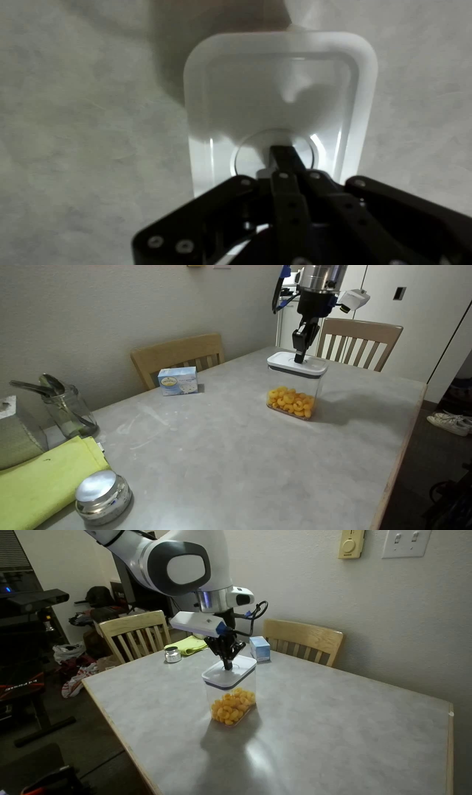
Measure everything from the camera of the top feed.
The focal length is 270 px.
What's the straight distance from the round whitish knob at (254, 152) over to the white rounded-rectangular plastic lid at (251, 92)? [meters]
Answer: 0.040 meters.
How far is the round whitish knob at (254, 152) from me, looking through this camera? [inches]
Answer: 6.7 inches.
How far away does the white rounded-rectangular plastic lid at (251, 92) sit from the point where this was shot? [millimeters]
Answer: 154 millimeters.
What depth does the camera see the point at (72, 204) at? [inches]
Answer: 15.8 inches.
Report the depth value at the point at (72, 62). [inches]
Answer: 12.1 inches.
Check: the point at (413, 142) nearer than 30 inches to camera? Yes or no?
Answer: Yes.
